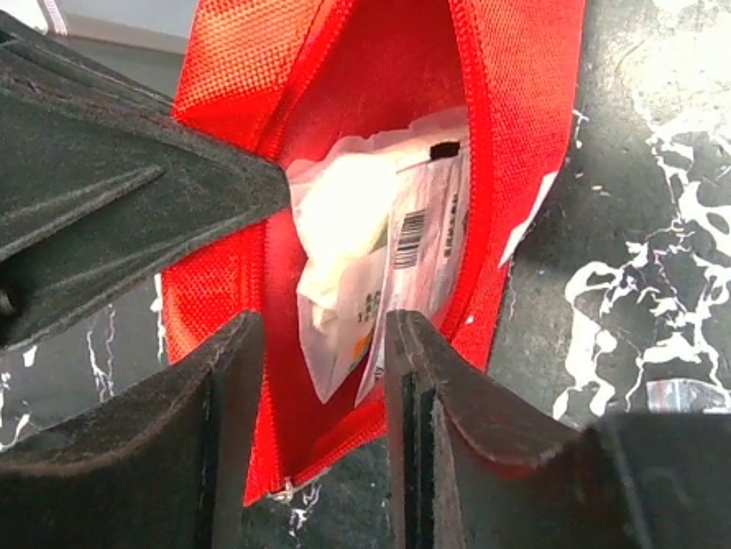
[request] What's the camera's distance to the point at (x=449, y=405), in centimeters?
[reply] 8.8
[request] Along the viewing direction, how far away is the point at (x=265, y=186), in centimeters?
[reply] 16.2
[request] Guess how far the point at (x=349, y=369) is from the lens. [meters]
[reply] 0.199
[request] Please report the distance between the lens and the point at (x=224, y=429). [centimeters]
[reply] 10.3
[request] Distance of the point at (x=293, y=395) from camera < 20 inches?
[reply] Yes
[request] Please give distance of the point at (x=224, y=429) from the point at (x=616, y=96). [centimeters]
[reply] 19.5
